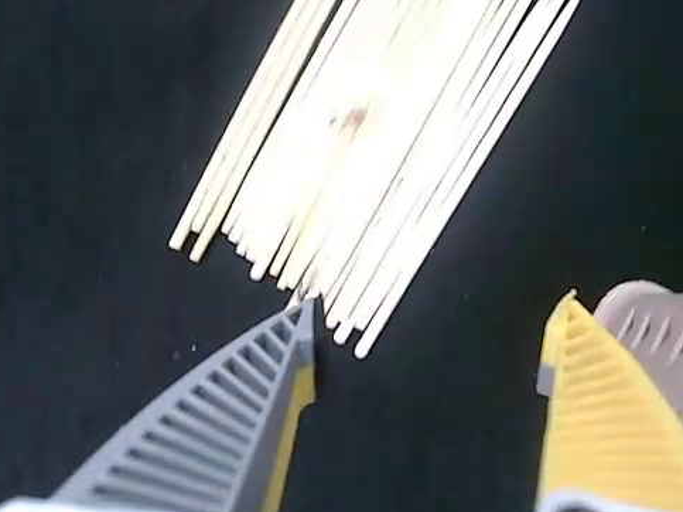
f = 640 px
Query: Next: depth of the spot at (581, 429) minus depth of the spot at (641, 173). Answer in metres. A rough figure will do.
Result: -0.19
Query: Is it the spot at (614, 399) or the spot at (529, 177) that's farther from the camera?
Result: spot at (529, 177)
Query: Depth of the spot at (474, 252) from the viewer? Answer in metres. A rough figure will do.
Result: 0.29
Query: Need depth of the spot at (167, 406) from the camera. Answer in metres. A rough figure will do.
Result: 0.10
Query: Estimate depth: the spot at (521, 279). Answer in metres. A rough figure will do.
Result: 0.28
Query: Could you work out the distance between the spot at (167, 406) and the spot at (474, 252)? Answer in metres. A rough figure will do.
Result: 0.21
